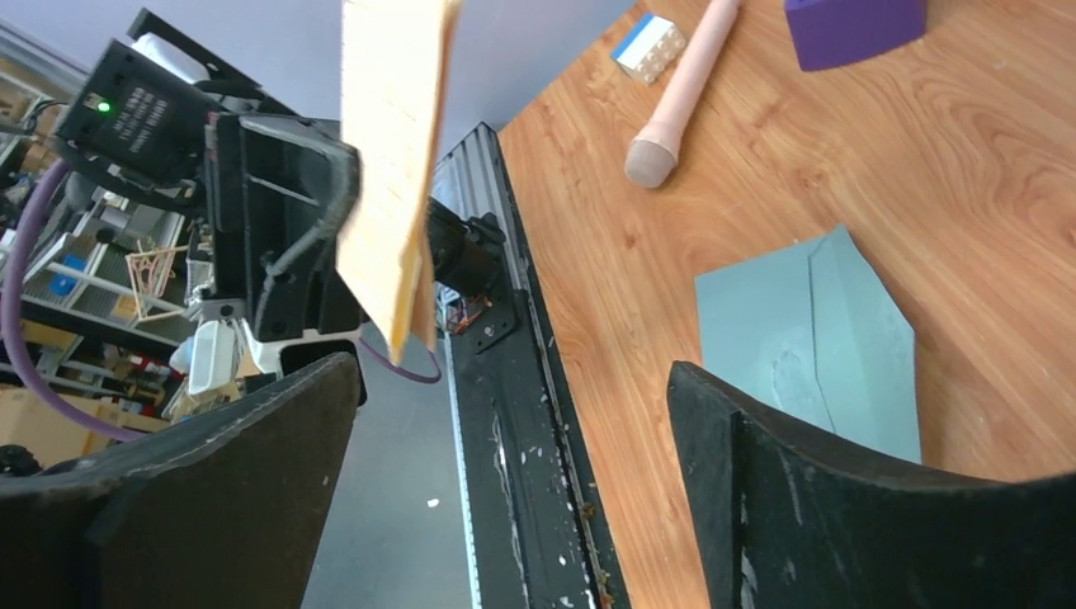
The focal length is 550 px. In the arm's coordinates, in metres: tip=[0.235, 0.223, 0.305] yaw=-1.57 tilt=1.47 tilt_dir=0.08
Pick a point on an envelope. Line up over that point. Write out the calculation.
Envelope: pixel (808, 336)
Going straight down, the gripper lands at: (817, 524)
Error right in the image ≈ 0.027 m
Error up in the image ≈ 0.123 m
Image right, in the arm's axes = (cos(yaw), sin(yaw)) = (cos(-1.57), sin(-1.57)) = (0.001, -1.000)
Image up, in the arm's axes = (-sin(yaw), cos(yaw)) = (1.000, 0.001)
Move = error right × image right + error up × image up = 0.027 × (0.001, -1.000) + 0.123 × (1.000, 0.001) = (0.123, -0.027) m
New position = tip + move = (0.235, 0.223) + (0.123, -0.027) = (0.358, 0.196) m
Length of the move = √(0.123² + (-0.027)²) = 0.126 m
Lined up already (within 0.02 m)? 0.126 ≥ 0.02, so no
